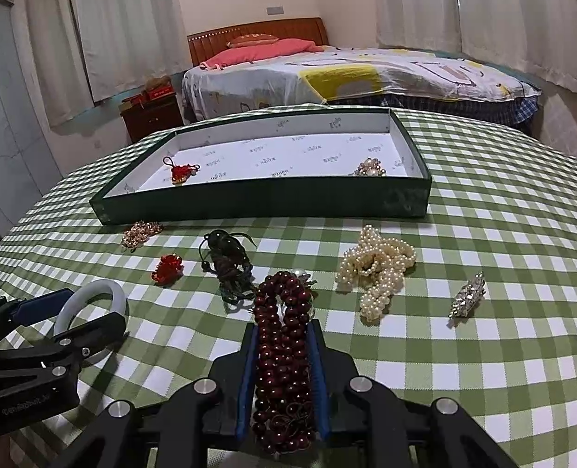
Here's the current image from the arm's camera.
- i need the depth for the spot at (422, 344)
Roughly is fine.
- 13 cm or so.
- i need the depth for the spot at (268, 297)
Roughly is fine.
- 13 cm or so.
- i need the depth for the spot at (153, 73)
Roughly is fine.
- 197 cm or so.
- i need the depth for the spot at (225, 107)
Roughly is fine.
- 117 cm or so.
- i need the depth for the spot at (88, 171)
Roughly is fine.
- 50 cm or so.
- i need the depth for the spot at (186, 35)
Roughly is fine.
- 188 cm or so.
